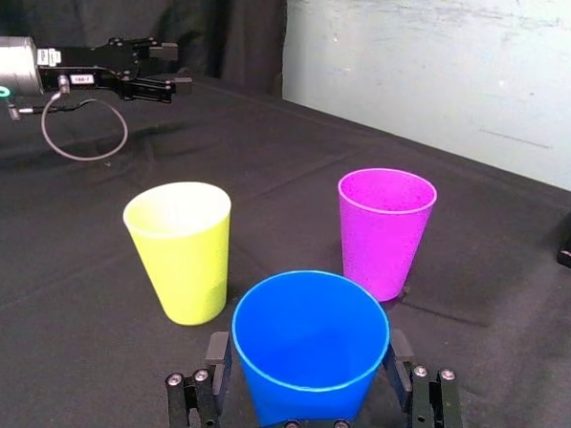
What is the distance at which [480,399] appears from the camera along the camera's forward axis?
21.0 cm

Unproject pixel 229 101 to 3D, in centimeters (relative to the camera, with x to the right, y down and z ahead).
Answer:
(-10.4, -20.7, 69.8)

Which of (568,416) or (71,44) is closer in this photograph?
(568,416)

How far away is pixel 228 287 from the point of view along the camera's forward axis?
287 mm

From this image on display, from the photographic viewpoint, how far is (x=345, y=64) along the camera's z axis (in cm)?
89.8

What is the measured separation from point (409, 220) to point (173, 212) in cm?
15.3

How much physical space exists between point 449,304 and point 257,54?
2.614ft

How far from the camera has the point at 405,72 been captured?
0.790m

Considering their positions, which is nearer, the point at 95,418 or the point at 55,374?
the point at 95,418

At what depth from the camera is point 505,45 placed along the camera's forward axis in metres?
0.635

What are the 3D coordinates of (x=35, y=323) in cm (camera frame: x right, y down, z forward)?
(-17.2, 7.6, 25.4)

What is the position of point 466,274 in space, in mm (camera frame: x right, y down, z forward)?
(145, 49, 300)

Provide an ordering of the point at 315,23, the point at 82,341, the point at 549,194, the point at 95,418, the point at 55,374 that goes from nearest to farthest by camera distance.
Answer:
1. the point at 95,418
2. the point at 55,374
3. the point at 82,341
4. the point at 549,194
5. the point at 315,23

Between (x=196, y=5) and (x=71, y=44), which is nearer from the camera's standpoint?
(x=71, y=44)

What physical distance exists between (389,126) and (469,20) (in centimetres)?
25.8

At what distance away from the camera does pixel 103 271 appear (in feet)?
0.984

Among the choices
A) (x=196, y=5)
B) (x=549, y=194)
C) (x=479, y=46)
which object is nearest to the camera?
(x=549, y=194)

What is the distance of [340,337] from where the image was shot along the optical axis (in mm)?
186

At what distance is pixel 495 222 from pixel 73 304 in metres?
0.375

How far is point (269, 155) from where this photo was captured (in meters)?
0.494

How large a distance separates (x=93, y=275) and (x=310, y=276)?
204 mm

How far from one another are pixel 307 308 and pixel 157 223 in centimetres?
12.1

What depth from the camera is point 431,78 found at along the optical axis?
750 mm
